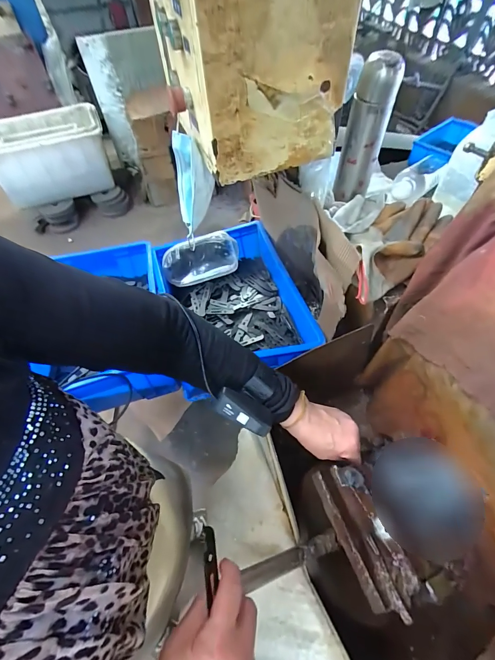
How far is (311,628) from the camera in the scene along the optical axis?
0.41 metres

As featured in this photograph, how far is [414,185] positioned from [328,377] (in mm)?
397

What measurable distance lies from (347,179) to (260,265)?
33.0cm

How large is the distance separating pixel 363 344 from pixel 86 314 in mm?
437

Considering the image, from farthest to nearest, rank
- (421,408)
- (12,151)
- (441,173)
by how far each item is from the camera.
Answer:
(12,151) → (441,173) → (421,408)

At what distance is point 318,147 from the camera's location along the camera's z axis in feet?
1.60

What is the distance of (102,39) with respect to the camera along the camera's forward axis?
1679mm

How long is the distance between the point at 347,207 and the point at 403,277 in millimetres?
157

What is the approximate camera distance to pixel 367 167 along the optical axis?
579 millimetres

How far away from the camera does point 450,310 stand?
38.9 cm

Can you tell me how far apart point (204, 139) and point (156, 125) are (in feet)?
5.22

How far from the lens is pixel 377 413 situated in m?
0.59

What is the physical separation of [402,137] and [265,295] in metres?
0.57

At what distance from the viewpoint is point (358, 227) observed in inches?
21.88

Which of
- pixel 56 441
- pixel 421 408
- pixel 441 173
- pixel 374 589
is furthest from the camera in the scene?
pixel 441 173

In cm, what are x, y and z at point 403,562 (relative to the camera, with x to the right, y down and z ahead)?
(18.3, 27.3, 37.4)

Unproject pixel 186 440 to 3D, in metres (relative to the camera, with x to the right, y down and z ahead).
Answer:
(-0.244, 0.442, 1.274)

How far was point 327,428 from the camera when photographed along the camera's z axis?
429 millimetres

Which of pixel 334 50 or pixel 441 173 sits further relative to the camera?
pixel 441 173

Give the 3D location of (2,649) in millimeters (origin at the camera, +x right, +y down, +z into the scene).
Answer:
(-128, 166, 166)

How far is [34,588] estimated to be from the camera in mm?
184

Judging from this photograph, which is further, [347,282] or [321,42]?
[347,282]
